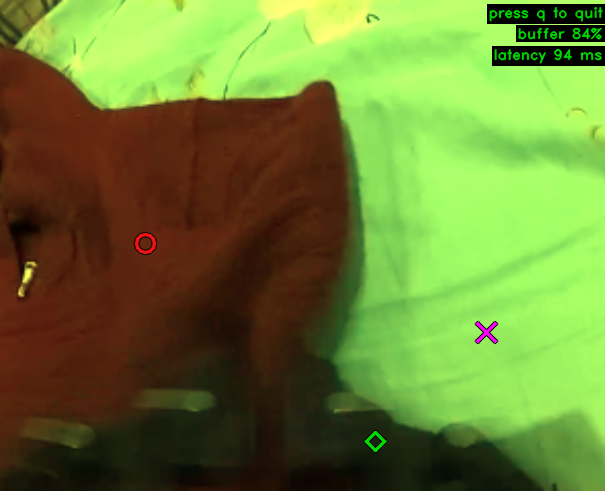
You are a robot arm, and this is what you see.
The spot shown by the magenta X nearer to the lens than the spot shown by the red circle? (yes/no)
Yes

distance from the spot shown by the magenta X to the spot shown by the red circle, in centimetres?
Best guess: 14.6cm.

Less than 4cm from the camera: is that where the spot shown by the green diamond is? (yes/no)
No

